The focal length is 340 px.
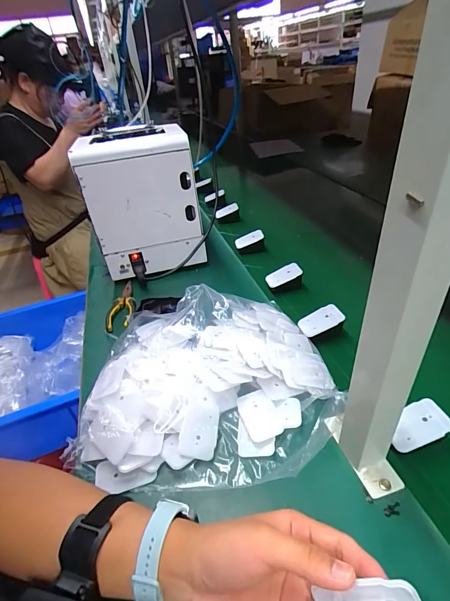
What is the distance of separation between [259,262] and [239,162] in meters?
1.363

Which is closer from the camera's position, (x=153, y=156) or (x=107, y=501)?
(x=107, y=501)

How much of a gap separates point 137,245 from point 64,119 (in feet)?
2.766

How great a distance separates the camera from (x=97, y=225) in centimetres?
65.7

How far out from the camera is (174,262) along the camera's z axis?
2.405 feet

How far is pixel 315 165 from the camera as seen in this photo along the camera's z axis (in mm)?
1391

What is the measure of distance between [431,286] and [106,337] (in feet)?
1.670

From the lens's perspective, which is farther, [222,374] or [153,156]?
[153,156]

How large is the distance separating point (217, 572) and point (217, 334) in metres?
0.288

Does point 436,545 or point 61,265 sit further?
point 61,265

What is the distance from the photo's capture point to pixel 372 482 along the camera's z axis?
1.181 ft

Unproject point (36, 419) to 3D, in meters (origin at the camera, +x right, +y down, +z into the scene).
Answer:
(-0.368, 0.232, 0.655)

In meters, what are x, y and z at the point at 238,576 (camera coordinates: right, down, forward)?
(0.010, 0.191, 0.233)

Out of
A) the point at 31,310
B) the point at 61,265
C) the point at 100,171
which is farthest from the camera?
the point at 61,265

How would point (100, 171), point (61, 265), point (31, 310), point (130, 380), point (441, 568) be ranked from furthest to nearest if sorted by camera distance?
point (61, 265) > point (31, 310) > point (100, 171) > point (130, 380) > point (441, 568)

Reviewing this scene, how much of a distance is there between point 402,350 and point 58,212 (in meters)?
1.415

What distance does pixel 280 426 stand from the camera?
0.410m

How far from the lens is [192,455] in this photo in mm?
392

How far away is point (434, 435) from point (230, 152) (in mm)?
1783

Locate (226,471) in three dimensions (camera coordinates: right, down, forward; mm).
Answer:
(2, 196, 384)

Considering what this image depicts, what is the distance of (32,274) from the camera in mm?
2359

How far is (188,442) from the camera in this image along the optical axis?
15.62 inches

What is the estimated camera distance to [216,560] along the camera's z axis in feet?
0.790
